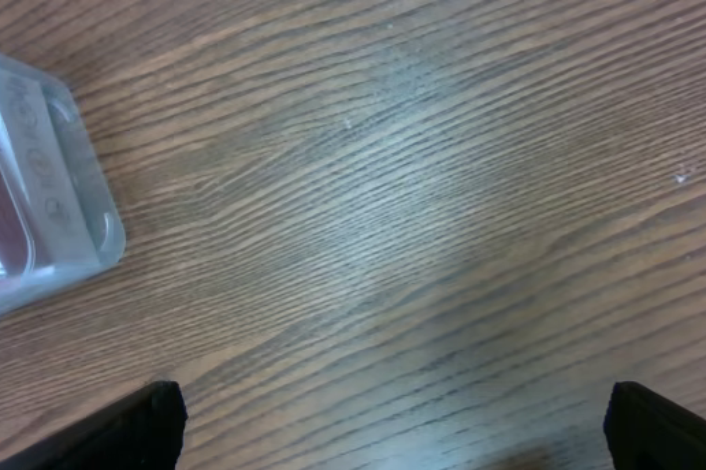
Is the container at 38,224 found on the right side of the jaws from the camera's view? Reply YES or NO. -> NO
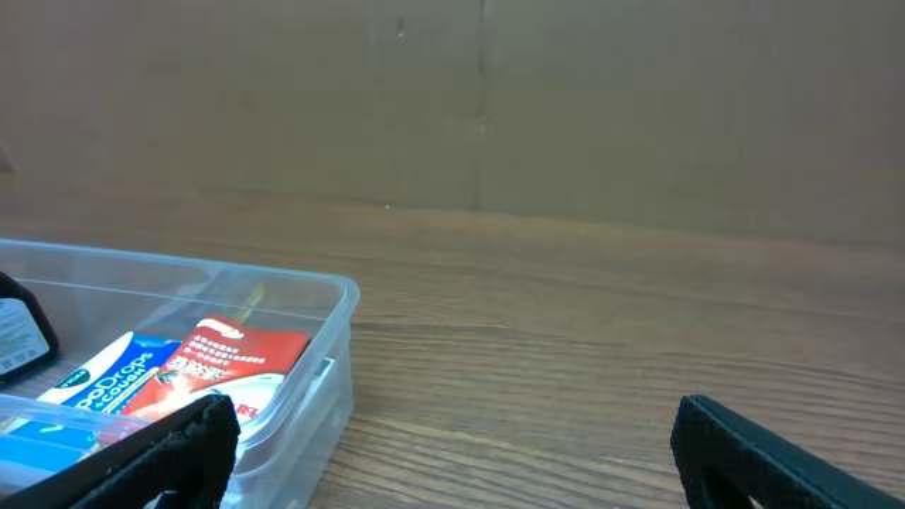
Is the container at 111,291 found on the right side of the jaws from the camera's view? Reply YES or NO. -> NO
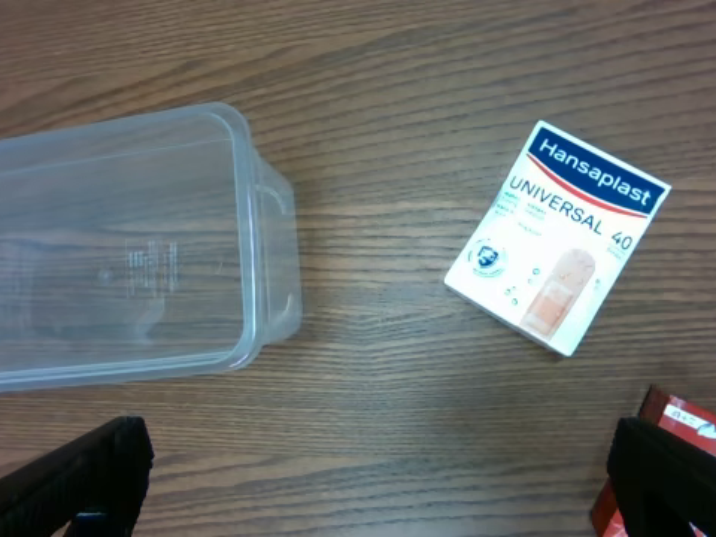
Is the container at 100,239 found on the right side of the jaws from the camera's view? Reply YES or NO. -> NO
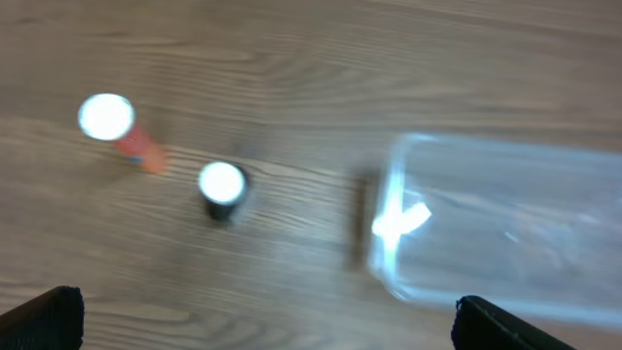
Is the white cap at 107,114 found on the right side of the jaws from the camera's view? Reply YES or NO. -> NO
